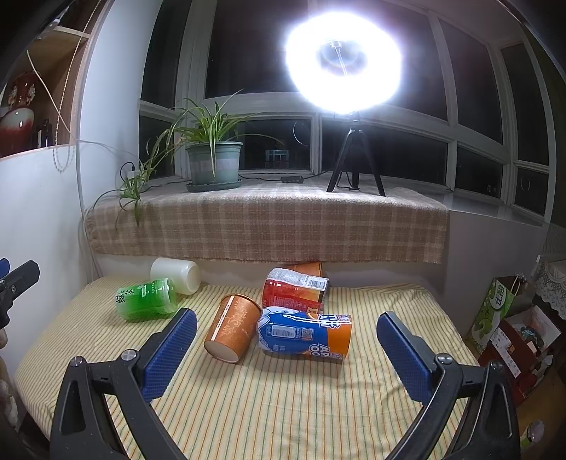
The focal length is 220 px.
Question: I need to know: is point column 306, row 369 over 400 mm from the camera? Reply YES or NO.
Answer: NO

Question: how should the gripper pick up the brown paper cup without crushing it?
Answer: gently, with light grip force

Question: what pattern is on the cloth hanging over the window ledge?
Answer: It has a checked, plaid-like pattern.

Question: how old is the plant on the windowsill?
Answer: can't tell from a photo

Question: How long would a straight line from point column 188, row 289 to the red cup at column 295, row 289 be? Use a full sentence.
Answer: The actual distance between point column 188, row 289 and the red cup at column 295, row 289 is close to 224 mm.

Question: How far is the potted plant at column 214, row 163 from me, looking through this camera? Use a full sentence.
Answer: Seen from the camera, the potted plant at column 214, row 163 lies at a depth of 409 mm.

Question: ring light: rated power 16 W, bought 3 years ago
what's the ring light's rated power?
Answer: 16 W

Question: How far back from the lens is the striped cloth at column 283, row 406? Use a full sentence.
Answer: The distance from the camera to the striped cloth at column 283, row 406 is 208 mm.

